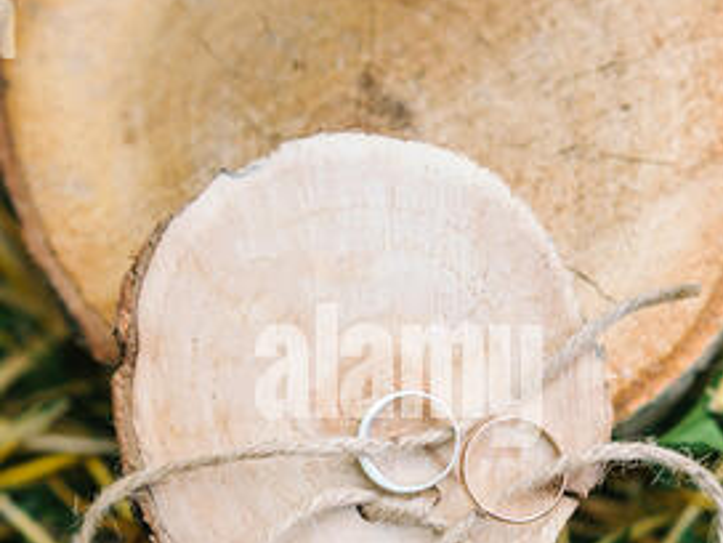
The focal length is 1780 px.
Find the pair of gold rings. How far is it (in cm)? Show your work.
Location: (463, 456)
Edges: (360, 427), (564, 488)
Apparent size = √((564 − 360)² + (488 − 427)²) = 213 px
Real size ≈ 4.3 cm
Depth = focal length × real size / apparent size = 1780 × 4.3 / 213 = 35.9 cm
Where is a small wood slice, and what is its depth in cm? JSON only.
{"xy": [376, 288], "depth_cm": 36.3}
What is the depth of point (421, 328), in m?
0.36
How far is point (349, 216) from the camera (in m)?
0.36
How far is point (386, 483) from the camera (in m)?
0.35
